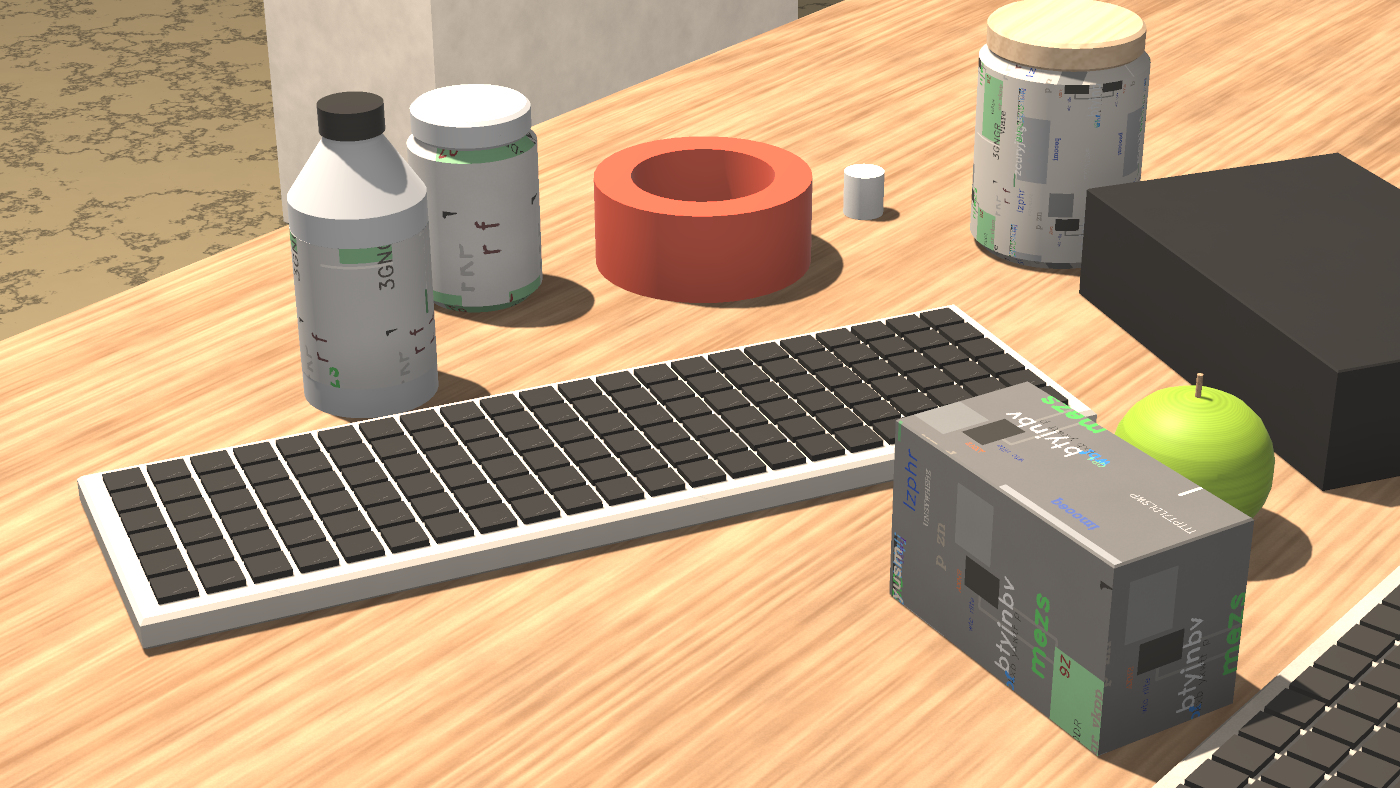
### Depth check: which is nearer the camera, the cap at pixel (863,191) or the box at pixel (1069,564)?
box

### Depth check: which is nearer the camera, the surface at (735,501) or the jar at pixel (479,194)?
surface at (735,501)

### Depth check: which is nearer the camera, the surface at (1152,164) or the surface at (1198,358)?
surface at (1198,358)

### Depth check: which is nearer the camera, the surface at (1004,679) or the surface at (594,449)?
surface at (1004,679)

### Depth check: which is nearer the camera, the surface at (672,499) or the surface at (478,346)?
surface at (672,499)

### Measure how far the jar at pixel (479,194) and the surface at (1004,679) are from each other. [meters]
0.408

